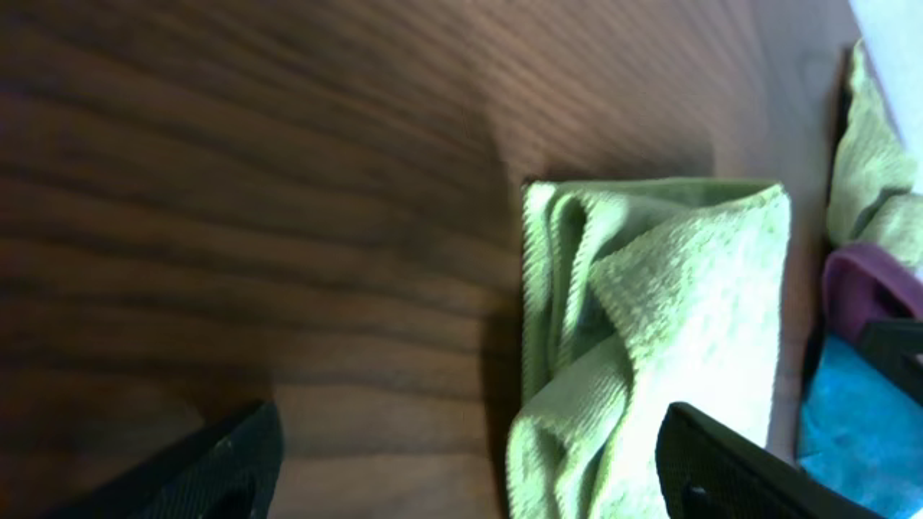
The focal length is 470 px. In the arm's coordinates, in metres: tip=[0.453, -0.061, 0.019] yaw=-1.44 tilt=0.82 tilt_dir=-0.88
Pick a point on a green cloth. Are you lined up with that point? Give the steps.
Green cloth: pixel (652, 267)
Where the gripper would land if lowered vertically: (382, 389)
Offset right in the picture ≈ 0.067 m
Offset up in the picture ≈ 0.029 m
Picture right, in the arm's axes = (cos(yaw), sin(yaw)) = (cos(-1.44), sin(-1.44)) = (0.130, -0.991)
Picture up, in the arm's axes = (-sin(yaw), cos(yaw)) = (0.991, 0.130)
Move = offset right × picture right + offset up × picture up = 0.067 × (0.130, -0.991) + 0.029 × (0.991, 0.130) = (0.037, -0.063) m
Target = tip + move = (0.453, -0.061) + (0.037, -0.063) = (0.490, -0.124) m
Length of the move = √(0.037² + (-0.063)²) = 0.073 m
Lined up (within 0.02 m)? 0.073 ≥ 0.02, so no
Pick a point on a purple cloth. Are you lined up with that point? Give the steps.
Purple cloth: pixel (873, 290)
Where the gripper would land if lowered vertically: (382, 389)
Offset right in the picture ≈ 0.436 m
Offset up in the picture ≈ -0.004 m
Picture right, in the arm's axes = (cos(yaw), sin(yaw)) = (cos(-1.44), sin(-1.44)) = (0.130, -0.991)
Picture up, in the arm's axes = (-sin(yaw), cos(yaw)) = (0.991, 0.130)
Move = offset right × picture right + offset up × picture up = 0.436 × (0.130, -0.991) + (-0.004) × (0.991, 0.130) = (0.053, -0.433) m
Target = tip + move = (0.453, -0.061) + (0.053, -0.433) = (0.506, -0.494) m
Length of the move = √(0.053² + (-0.433)²) = 0.436 m
Lined up (within 0.02 m)? 0.436 ≥ 0.02, so no
